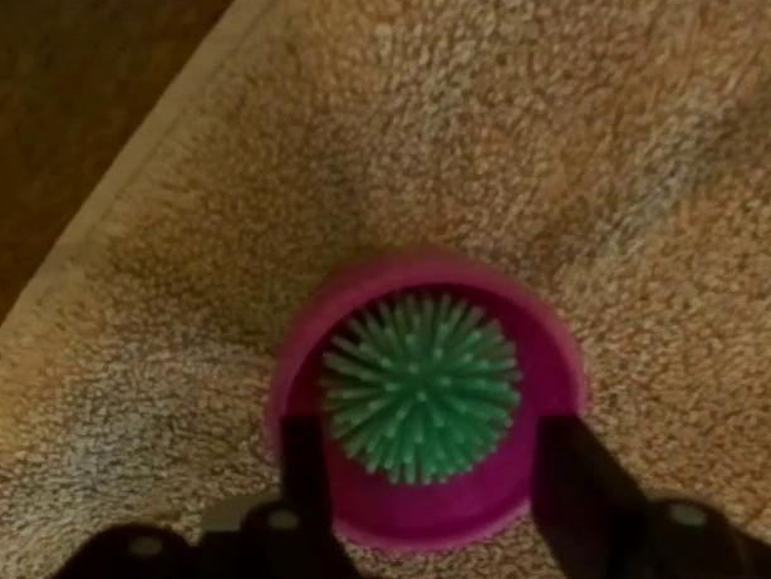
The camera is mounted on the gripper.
Operator: will need to grip the green ball, how wide is it
(in centimetres)
Robot: 3.5
Operator: Tell me the distance between the purple bowl at 393,516 and the green ball at 421,366. (in centimetres)
Robot: 3.3
Operator: In this picture, how far from the camera is the purple bowl (centimetres)?
Robot: 17.8
